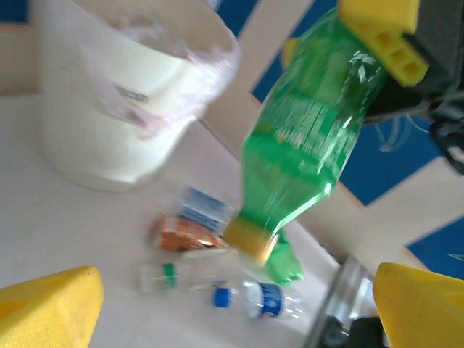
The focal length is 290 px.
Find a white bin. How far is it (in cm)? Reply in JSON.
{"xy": [100, 151], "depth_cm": 42.5}
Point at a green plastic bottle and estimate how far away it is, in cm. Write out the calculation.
Location: (299, 146)
Endpoints: (258, 224), (354, 37)
Apparent span = √((354 − 258)² + (224 − 37)²) = 210 px
Real span ≈ 11.8 cm
Distance from the camera = focal length × real span ÷ apparent span = 290 × 11.8 ÷ 210 = 16.3 cm
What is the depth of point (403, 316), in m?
0.079
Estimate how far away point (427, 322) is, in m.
0.069
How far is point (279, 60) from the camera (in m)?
0.692
